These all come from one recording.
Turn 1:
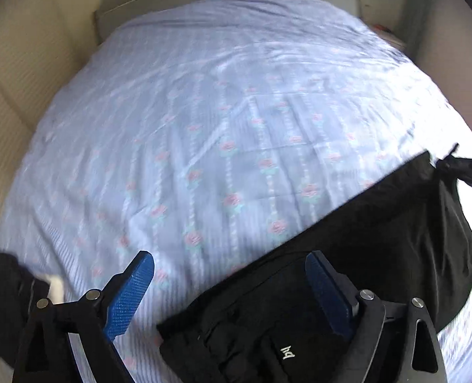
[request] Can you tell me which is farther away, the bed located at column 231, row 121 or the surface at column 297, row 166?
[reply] the bed located at column 231, row 121
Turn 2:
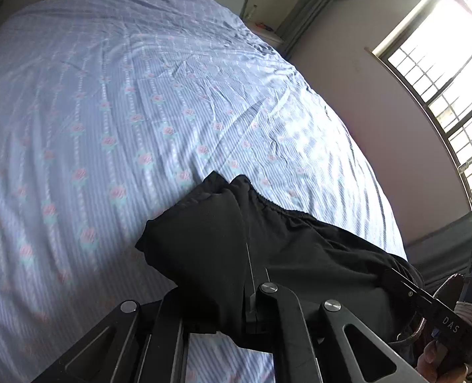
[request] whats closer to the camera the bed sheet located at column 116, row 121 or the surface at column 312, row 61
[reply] the bed sheet located at column 116, row 121
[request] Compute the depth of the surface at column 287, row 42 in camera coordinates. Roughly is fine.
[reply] 1.52 m
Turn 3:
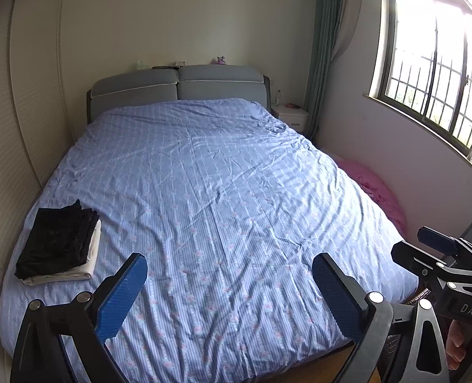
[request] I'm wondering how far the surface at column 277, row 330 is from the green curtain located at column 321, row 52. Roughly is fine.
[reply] 2.43 m
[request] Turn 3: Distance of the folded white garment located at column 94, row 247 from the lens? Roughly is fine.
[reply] 0.54 m
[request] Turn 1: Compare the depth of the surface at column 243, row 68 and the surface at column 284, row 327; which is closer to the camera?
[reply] the surface at column 284, row 327
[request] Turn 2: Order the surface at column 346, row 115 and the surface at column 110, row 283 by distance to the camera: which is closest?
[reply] the surface at column 110, row 283
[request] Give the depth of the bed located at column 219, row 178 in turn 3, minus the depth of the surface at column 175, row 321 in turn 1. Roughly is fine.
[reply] 0.71 m
